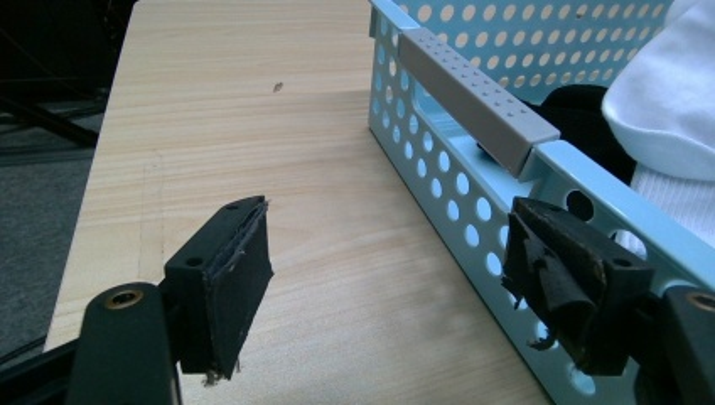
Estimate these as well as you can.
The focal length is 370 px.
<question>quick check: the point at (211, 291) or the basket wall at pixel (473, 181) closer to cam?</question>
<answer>From the camera's viewpoint, the closer of the point at (211, 291) and the basket wall at pixel (473, 181) is the point at (211, 291).</answer>
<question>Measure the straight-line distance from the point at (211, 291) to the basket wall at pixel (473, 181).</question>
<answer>Taking depth into account, the point at (211, 291) and the basket wall at pixel (473, 181) are 11.2 centimetres apart.</answer>
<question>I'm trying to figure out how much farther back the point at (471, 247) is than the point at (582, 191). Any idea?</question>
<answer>The camera's distance to the point at (471, 247) is greater than its distance to the point at (582, 191) by 7.4 centimetres.</answer>
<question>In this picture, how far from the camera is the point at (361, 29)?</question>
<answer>The point at (361, 29) is at a depth of 38.4 centimetres.</answer>
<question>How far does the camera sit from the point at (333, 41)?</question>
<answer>The distance from the camera to the point at (333, 41) is 35.3 centimetres.</answer>
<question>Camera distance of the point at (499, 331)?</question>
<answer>The point at (499, 331) lies at roughly 15.2 centimetres from the camera.</answer>
